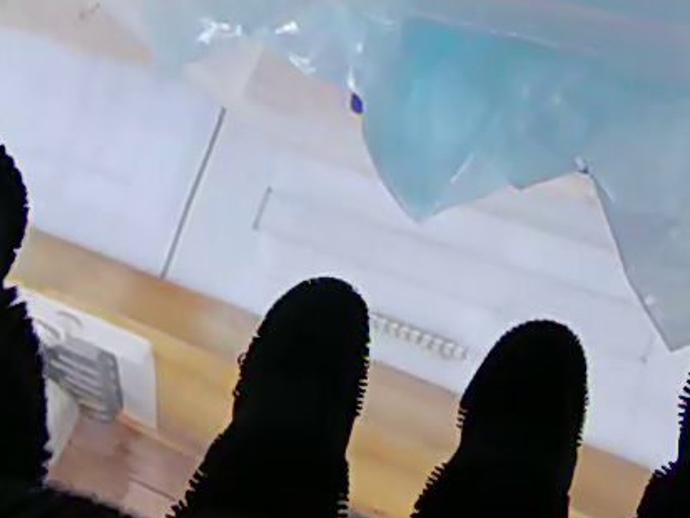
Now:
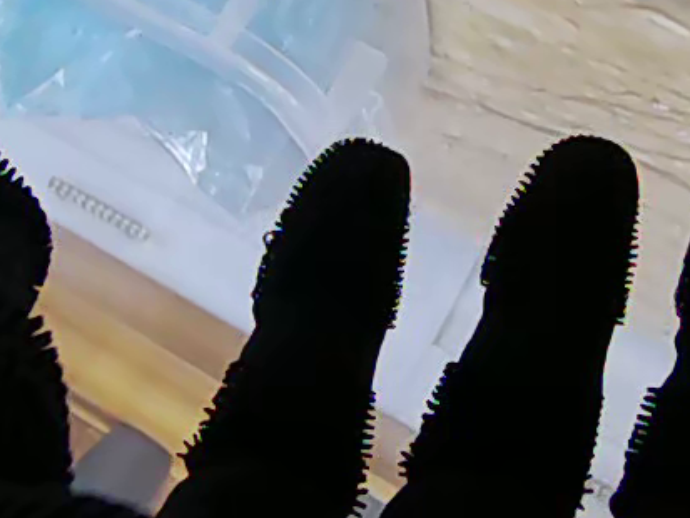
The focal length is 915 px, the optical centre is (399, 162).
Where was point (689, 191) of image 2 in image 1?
out of view
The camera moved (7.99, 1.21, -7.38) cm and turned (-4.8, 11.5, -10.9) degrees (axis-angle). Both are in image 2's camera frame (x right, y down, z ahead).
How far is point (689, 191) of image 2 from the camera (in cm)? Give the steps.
Same point in image 1: out of view, so can't triangulate
Estimated depth ≈ 31.3 cm
